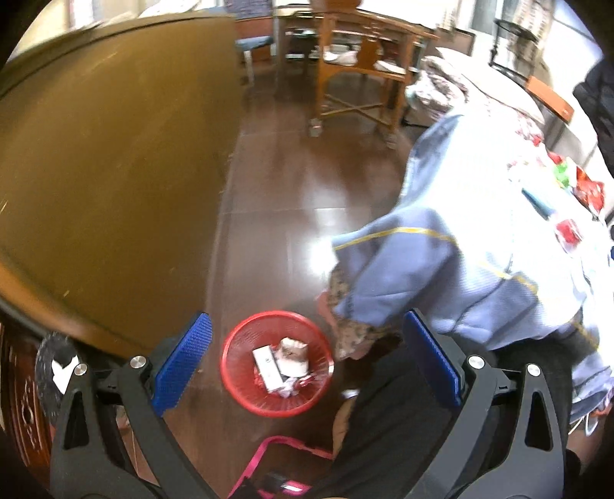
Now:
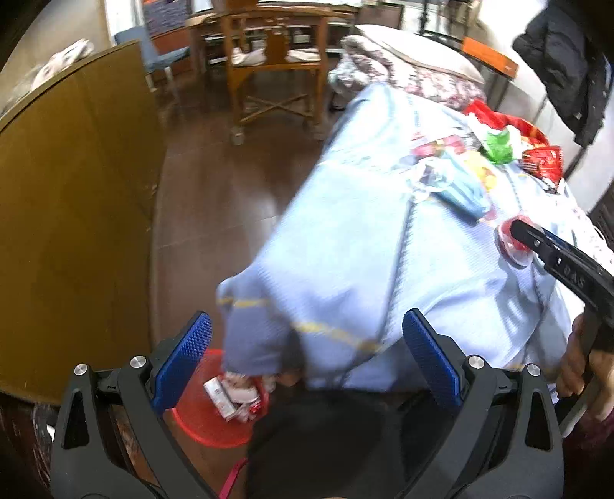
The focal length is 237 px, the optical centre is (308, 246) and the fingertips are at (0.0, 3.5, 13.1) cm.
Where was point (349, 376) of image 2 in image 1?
[464, 319]
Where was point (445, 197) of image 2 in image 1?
[530, 195]
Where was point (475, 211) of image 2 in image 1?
[548, 210]
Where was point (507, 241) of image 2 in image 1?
[560, 235]
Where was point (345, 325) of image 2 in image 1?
[488, 257]
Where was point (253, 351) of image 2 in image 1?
[394, 282]
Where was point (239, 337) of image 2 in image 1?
[385, 268]
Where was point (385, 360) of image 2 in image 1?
[496, 303]
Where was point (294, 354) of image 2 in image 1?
[431, 286]
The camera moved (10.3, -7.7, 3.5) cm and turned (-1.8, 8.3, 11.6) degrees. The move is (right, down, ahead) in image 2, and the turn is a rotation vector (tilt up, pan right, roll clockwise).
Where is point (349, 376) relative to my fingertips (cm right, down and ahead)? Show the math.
Same point in image 1: (464, 319)
Lens distortion: too large to triangulate
Estimated depth ≈ 18.0 cm
Right of the camera ≈ 3.6 cm
Down from the camera ≈ 11.2 cm
From the fingertips = (right, down, depth) - fingertips = (3.6, 11.2, 18.0) - (0.0, 3.5, 13.1) = (3.6, 7.7, 4.9) cm
Is that point where the fingertips would close? no
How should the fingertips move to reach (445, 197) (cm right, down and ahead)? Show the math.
Same point in image 1: (530, 195)
Lens distortion: too large to triangulate
Estimated depth ≈ 19.9 cm
Right of the camera ≈ 13.3 cm
Down from the camera ≈ -4.8 cm
From the fingertips = (right, down, depth) - fingertips = (13.3, -4.8, 19.9) - (0.0, 3.5, 13.1) = (13.3, -8.3, 6.8) cm
Is that point where the fingertips would close? no
